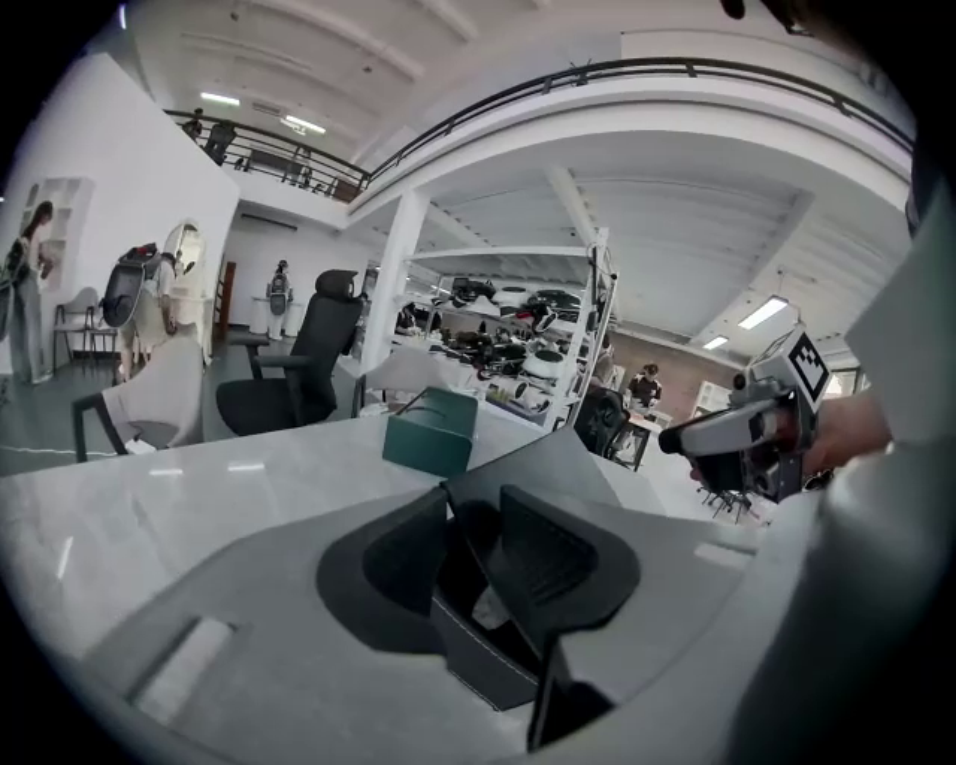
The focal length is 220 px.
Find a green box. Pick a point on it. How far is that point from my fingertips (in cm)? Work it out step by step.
Where the fingertips would meet: at (490, 481), depth ≈ 11.0 cm
Green box: at (429, 437), depth ≈ 34.9 cm
Forward = object depth − fingertip depth = 34.9 − 11.0 = 23.9 cm
Right of the fingertips ≈ -8.1 cm
Down from the fingertips ≈ 4.2 cm
Total distance = √(forward² + right² + down²) = √(23.9² + (-8.1)² + 4.2²) = 25.6 cm
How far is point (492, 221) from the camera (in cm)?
289.7
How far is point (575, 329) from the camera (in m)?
1.099
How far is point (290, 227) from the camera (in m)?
3.170
